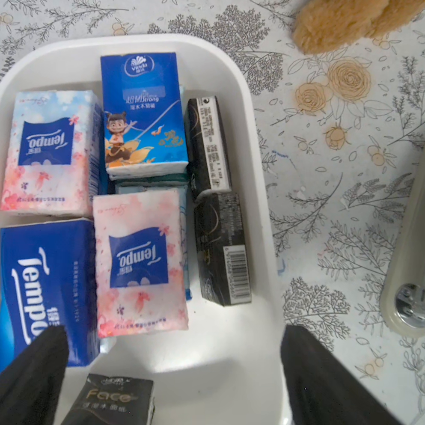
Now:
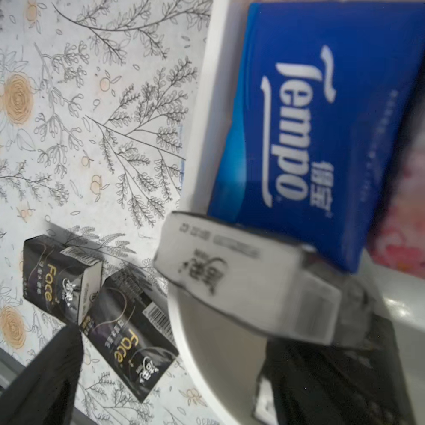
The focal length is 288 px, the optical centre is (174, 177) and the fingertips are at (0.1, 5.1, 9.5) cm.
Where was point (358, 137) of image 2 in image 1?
[66, 288]
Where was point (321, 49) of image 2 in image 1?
[38, 249]
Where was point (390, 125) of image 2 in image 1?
[79, 277]
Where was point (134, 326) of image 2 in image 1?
out of view
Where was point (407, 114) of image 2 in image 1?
[88, 267]
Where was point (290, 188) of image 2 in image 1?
[39, 329]
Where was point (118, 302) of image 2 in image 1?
out of view
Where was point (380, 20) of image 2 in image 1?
[60, 227]
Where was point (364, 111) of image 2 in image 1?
[65, 275]
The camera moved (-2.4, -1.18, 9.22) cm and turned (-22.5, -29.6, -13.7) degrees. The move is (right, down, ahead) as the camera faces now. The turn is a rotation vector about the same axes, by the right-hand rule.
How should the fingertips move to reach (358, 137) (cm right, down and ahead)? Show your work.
Match in image 1: (66, 288)
Lens distortion: small
Without the rotation = (66, 288) rotated by (22.5, 29.6, 13.7) degrees = (214, 158)
Shift in x = 214 - 358 = -144 px
Pixels from centre = 214 - 174 = 40 px
Depth = (focal length × move right - pixels from centre × move ahead) / shift = (288 × (-2.4) - 40 × 9.22) / (-144) = (-691.2 - 368.8) / (-144) = -1060 / (-144) = 7.4 cm
Right of the camera = (x - centre x) × depth / focal length = (358 - 174) × 7.4 / 288 = 4.7 cm
Down from the camera = (y - centre y) × depth / focal length = (137 - 177) × 7.4 / 288 = -1.0 cm
Offset = (right, down, depth) - fingertips = (4.7, -1.0, 7.4) - (0.1, 5.1, 9.5) = (4.6, -6.1, -2.1) cm
Between the fingers? no
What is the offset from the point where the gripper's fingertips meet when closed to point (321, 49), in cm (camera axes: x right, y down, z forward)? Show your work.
Match in image 1: (38, 249)
Lens distortion: small
Without the rotation = (38, 249) rotated by (22.5, 29.6, 13.7) degrees = (198, 118)
Shift in x = 198 - 321 = -123 px
Pixels from centre = 198 - 174 = 24 px
Depth = (focal length × move right - pixels from centre × move ahead) / shift = (288 × (-2.4) - 24 × 9.22) / (-123) = (-691.2 - 221.28) / (-123) = -912.48 / (-123) = 7.4 cm
Right of the camera ≈ 3.8 cm
Down from the camera ≈ -3.1 cm
Offset = (right, down, depth) - fingertips = (3.8, -3.1, 7.4) - (0.1, 5.1, 9.5) = (3.7, -8.2, -2.1) cm
Between the fingers? no
